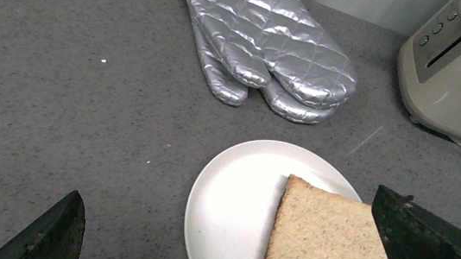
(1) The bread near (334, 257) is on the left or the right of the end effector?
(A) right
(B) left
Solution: (A) right
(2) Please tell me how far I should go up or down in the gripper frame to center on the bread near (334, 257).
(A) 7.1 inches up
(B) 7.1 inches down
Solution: (B) 7.1 inches down
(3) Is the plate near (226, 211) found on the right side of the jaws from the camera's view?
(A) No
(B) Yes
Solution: (B) Yes
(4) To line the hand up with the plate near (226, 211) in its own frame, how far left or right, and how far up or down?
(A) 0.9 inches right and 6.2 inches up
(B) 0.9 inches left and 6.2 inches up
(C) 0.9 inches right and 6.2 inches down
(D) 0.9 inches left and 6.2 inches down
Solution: (C) 0.9 inches right and 6.2 inches down
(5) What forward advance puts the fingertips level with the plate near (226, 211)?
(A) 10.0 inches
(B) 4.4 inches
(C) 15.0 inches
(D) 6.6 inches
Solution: (D) 6.6 inches
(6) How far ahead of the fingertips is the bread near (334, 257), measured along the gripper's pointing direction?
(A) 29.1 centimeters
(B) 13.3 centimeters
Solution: (B) 13.3 centimeters
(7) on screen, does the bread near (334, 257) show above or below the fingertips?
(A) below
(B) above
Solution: (A) below
